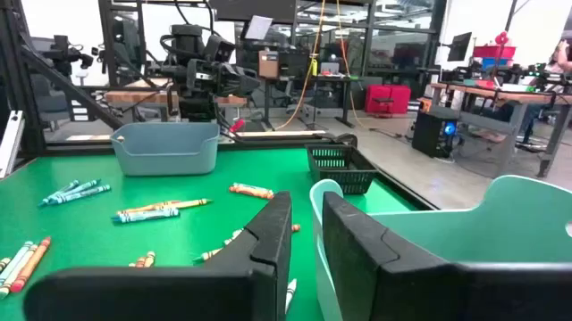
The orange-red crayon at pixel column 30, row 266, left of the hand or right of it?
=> For the orange-red crayon at pixel column 30, row 266, it's left.
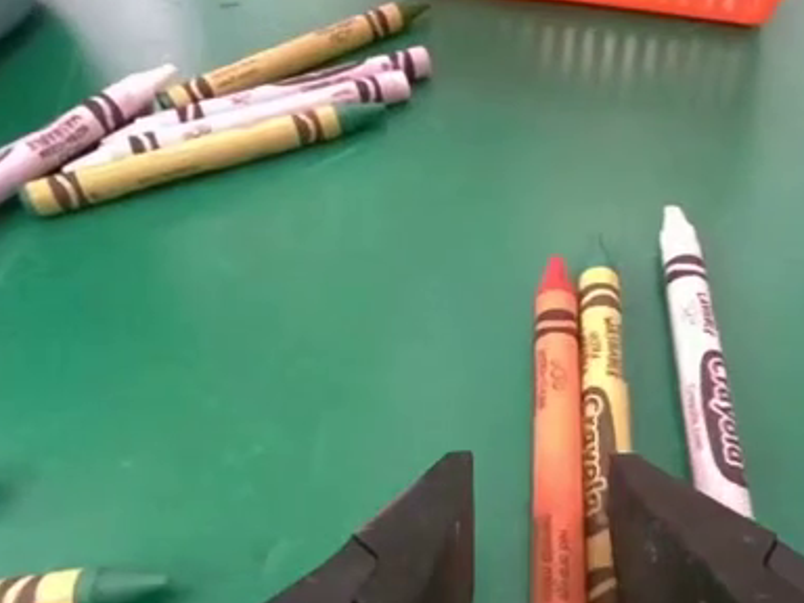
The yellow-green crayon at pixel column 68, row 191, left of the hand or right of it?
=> For the yellow-green crayon at pixel column 68, row 191, it's left.
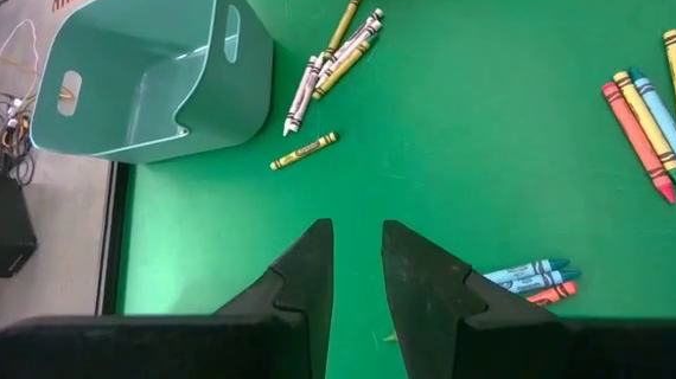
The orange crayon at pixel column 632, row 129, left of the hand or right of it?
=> For the orange crayon at pixel column 632, row 129, it's right.
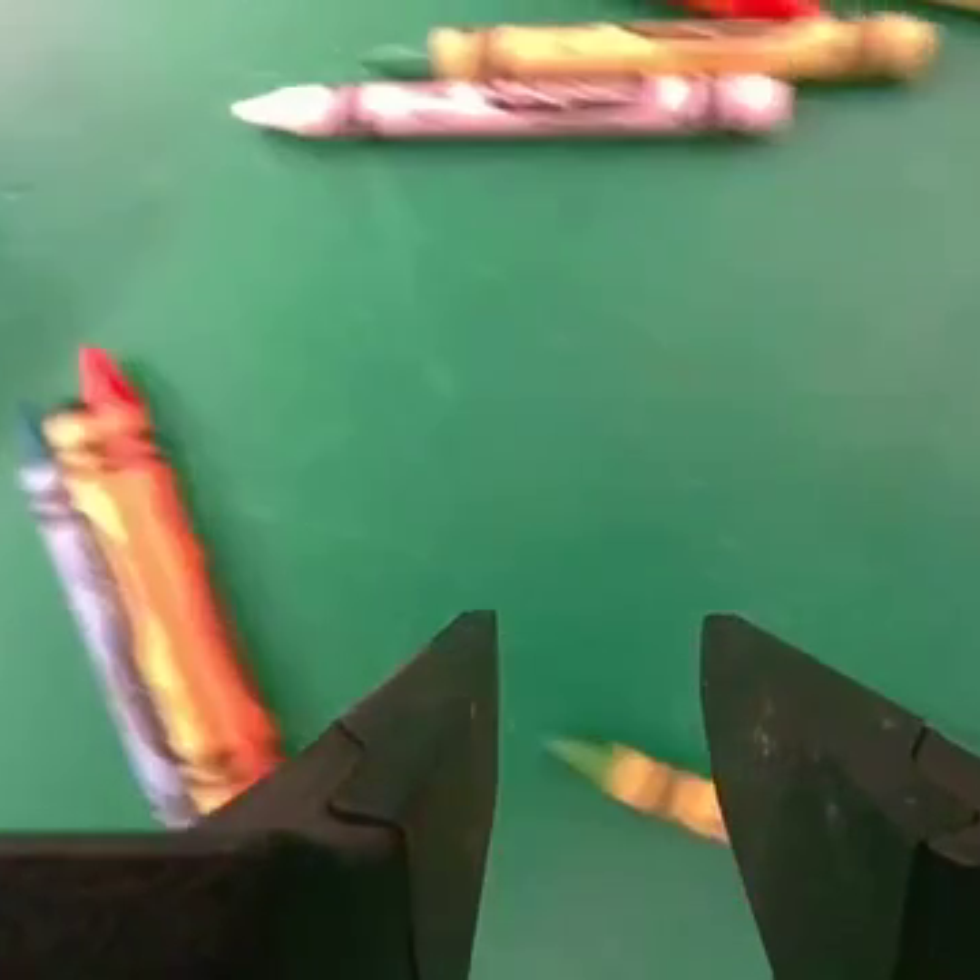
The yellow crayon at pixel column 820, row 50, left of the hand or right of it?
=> For the yellow crayon at pixel column 820, row 50, it's right.
